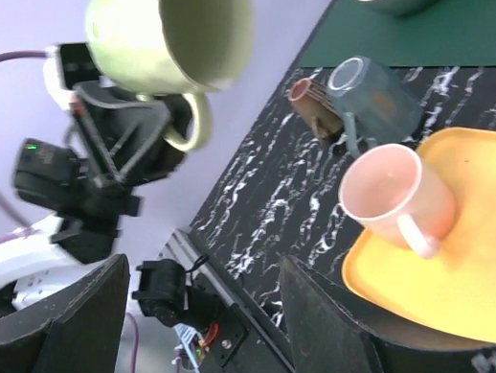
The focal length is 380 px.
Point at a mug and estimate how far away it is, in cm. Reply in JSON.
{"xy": [392, 193], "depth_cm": 42.1}
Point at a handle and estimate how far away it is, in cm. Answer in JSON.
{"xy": [426, 247], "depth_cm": 32.5}
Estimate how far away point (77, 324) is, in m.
0.089
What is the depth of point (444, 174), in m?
0.417
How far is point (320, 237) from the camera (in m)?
0.529
